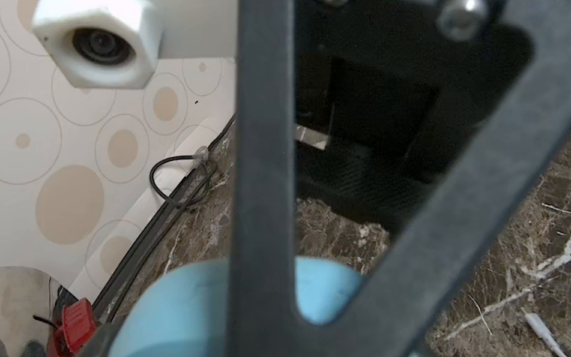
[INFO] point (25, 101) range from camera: 49 centimetres
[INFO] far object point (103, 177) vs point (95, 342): point (103, 177)
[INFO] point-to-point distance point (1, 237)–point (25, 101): 16 centimetres
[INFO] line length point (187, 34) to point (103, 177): 54 centimetres
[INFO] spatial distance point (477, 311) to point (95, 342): 36 centimetres
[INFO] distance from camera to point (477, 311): 38 centimetres
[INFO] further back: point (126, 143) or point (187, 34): point (126, 143)
